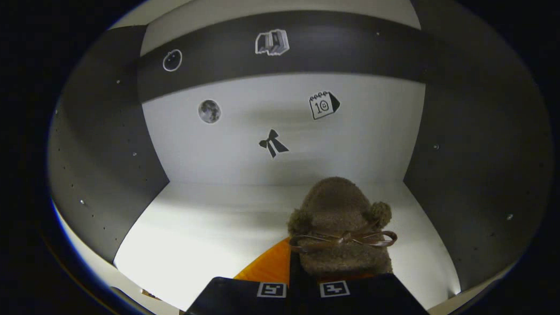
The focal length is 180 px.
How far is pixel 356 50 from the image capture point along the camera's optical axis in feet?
0.551

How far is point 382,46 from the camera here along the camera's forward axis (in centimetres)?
15.5

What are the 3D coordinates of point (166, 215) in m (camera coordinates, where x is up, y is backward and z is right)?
(-0.113, -0.239, -0.206)

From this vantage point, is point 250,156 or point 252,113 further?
point 250,156

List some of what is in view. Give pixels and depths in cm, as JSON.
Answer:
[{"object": "thin bow", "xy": [344, 237], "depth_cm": 8.8}]

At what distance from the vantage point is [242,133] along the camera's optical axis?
0.254m

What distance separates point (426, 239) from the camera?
0.142 m

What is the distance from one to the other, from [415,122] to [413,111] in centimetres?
2.2

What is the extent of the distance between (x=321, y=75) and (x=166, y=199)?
365 mm

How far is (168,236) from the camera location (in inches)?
7.73

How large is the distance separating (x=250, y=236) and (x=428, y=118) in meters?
0.323

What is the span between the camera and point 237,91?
221 millimetres

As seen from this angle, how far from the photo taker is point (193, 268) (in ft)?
0.498

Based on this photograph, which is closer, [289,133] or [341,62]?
[341,62]

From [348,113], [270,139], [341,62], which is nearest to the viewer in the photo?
[341,62]

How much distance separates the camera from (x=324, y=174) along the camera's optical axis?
275mm

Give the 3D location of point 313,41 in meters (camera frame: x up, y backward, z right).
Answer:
(0.173, -0.172, 0.038)

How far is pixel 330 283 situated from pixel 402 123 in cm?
25.9
